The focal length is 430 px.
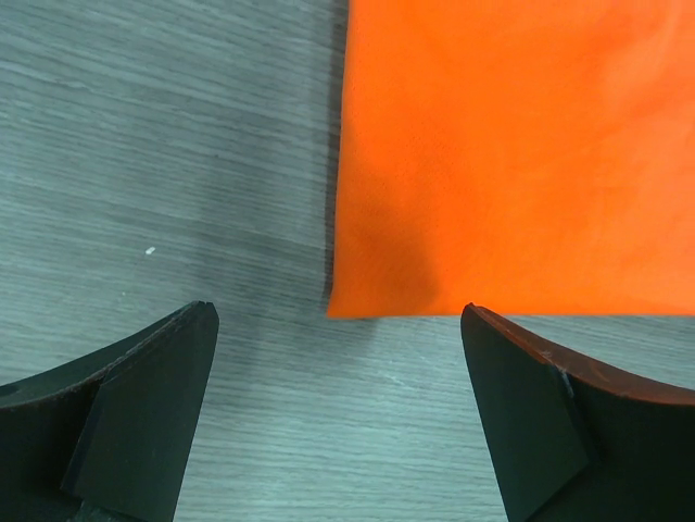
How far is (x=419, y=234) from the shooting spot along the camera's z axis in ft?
0.54

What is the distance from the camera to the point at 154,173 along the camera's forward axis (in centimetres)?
15.6

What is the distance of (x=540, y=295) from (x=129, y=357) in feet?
0.50

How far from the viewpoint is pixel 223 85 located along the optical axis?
15.9 cm

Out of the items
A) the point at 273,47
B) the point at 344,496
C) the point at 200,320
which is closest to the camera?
the point at 200,320

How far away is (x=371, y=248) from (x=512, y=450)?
0.275ft

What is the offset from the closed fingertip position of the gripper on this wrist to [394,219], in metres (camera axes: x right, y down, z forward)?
(0.021, -0.035, 0.013)

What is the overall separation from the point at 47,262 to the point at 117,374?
9.3 cm

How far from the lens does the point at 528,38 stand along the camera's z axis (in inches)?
6.58

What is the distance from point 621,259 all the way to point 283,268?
143 mm

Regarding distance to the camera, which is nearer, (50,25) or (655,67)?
(50,25)

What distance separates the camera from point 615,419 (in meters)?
0.07

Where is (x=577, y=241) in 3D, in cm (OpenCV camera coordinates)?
(9.5, -0.9, 17.5)

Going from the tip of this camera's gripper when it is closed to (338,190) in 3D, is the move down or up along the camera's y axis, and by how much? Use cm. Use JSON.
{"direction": "up", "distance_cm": 4.6}

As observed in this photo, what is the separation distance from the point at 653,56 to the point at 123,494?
0.24 metres

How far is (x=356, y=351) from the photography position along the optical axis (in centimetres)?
18.3

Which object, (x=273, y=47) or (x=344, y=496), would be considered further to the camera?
(x=344, y=496)

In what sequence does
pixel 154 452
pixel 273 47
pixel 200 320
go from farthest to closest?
pixel 273 47 > pixel 200 320 > pixel 154 452

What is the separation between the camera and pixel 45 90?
0.14 m

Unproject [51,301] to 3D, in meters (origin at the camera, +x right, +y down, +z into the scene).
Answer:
(-0.107, 0.014, 0.152)

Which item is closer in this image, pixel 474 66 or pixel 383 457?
pixel 474 66

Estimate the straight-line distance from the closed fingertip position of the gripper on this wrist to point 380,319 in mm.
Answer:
39

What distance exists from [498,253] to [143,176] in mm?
139

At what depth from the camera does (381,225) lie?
0.532 ft

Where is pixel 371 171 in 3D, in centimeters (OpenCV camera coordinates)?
(0.9, -3.4, 16.0)

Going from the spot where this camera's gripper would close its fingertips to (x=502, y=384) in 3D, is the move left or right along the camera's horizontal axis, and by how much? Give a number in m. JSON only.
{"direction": "right", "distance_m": 0.044}

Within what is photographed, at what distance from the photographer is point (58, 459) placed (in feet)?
0.22
